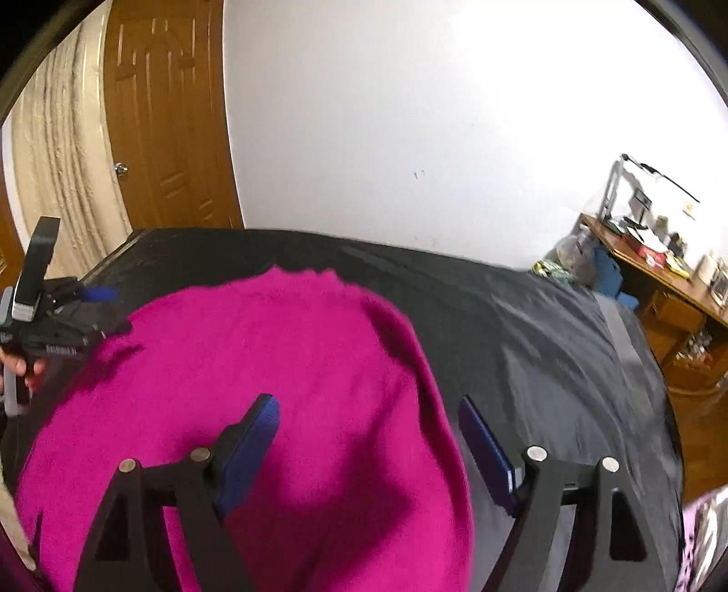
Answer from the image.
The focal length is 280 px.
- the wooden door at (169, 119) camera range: 91.2 cm
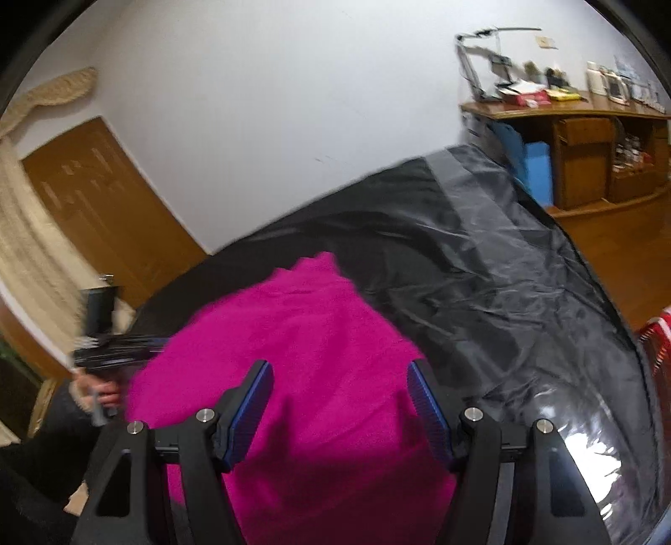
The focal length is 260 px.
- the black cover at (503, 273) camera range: 18.2 cm
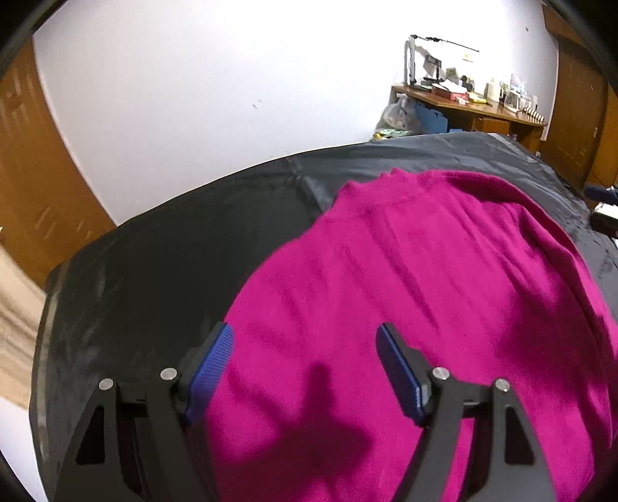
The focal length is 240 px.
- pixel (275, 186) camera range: 37.4 cm
